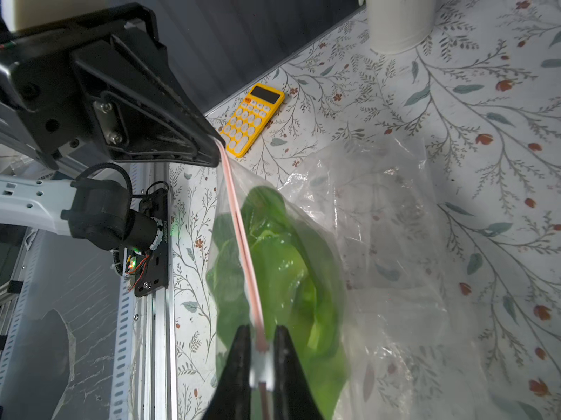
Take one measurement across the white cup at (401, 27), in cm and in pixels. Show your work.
True span ≈ 8.8 cm
Edges: (369, 27), (432, 27)
Apparent span = 432 - 369 = 63 px
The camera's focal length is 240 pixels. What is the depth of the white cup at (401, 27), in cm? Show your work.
Distance from the camera = focal length × true span / apparent span = 240 × 8.8 / 63 = 33.5 cm
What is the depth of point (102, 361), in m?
0.398
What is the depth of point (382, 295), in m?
0.258
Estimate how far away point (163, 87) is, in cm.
12.6
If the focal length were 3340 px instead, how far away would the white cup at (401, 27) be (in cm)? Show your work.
Distance from the camera = focal length × true span / apparent span = 3340 × 8.8 / 63 = 466.5 cm
